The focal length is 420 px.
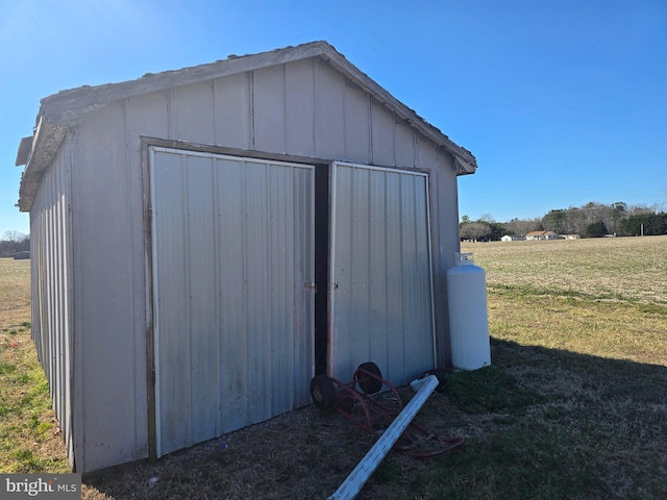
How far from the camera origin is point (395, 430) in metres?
3.29

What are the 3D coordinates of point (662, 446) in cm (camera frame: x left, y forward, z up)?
(-264, 337, -158)

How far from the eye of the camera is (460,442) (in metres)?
3.38

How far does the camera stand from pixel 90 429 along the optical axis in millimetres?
3092

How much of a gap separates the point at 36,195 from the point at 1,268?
33.5 metres

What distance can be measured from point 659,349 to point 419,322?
390 cm

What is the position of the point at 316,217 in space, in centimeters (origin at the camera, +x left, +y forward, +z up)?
(22, 532, 42)

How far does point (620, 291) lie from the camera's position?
12.3 metres

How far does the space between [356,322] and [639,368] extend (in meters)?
3.77

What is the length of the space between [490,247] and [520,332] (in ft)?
147

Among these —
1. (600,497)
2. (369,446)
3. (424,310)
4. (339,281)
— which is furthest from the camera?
(424,310)

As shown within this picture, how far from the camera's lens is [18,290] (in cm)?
1672

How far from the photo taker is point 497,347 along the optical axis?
21.8 feet

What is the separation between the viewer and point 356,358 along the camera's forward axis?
461 cm

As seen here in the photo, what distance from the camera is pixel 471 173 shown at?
5.79 m

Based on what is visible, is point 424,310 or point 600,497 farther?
point 424,310

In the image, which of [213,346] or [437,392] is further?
[437,392]

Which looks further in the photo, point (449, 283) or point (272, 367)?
point (449, 283)

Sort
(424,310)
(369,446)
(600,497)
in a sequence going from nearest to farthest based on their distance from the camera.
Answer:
(600,497)
(369,446)
(424,310)

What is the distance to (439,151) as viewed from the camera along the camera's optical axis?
218 inches

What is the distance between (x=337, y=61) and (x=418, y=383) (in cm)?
361

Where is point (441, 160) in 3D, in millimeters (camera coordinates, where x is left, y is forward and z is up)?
(-1433, 5566, 1184)

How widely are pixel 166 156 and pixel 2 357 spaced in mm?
5599
